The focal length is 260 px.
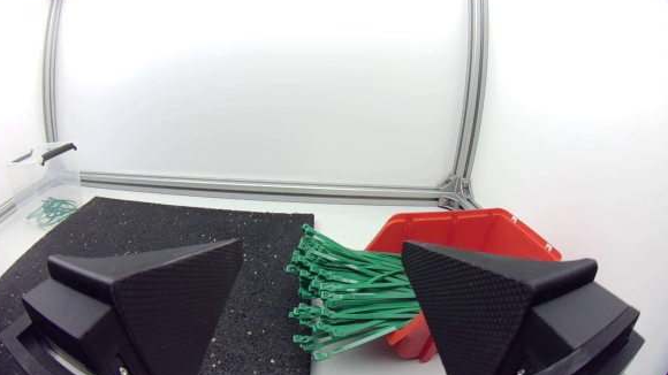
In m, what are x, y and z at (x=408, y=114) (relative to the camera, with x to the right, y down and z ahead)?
(0.179, -0.174, 0.595)

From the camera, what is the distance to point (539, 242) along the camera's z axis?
260mm

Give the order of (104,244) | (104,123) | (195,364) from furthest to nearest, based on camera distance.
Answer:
(104,123)
(104,244)
(195,364)

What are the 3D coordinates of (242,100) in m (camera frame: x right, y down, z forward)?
(-0.212, -0.202, 0.559)

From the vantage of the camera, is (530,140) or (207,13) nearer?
(530,140)

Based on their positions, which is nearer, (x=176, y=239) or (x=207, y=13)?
(x=176, y=239)

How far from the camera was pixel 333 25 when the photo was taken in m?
0.507

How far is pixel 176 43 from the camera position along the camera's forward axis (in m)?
0.485

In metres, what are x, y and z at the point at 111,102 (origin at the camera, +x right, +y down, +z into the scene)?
(-0.637, -0.238, 0.517)

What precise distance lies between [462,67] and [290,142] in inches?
18.52

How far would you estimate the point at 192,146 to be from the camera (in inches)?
23.29

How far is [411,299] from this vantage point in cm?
24.8

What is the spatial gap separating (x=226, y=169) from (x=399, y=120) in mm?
444

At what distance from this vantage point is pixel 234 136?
59.1 centimetres

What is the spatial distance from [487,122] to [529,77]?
173 millimetres

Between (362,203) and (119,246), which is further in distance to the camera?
(362,203)

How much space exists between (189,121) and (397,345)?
2.078 feet

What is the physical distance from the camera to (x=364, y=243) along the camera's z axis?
469mm

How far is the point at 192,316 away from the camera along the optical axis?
0.210 ft

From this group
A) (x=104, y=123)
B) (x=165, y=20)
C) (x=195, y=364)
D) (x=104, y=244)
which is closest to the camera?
(x=195, y=364)

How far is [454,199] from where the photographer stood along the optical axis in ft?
1.990

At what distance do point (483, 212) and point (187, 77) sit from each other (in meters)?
0.675

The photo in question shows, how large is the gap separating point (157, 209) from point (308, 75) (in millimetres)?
455
